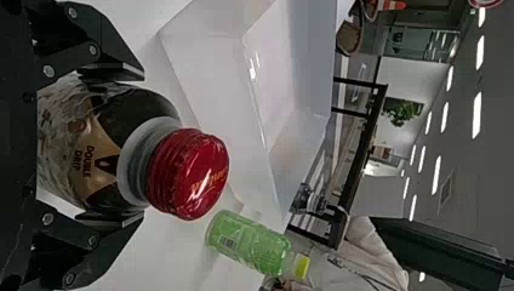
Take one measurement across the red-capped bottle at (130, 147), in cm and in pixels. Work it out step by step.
True size ≈ 6.3 cm
Endpoints: (119, 213), (141, 89)
Size in the image = √((141 − 119)² + (213 − 89)²) = 126 px
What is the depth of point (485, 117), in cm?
504.0
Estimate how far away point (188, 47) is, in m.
0.223
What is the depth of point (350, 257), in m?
1.549
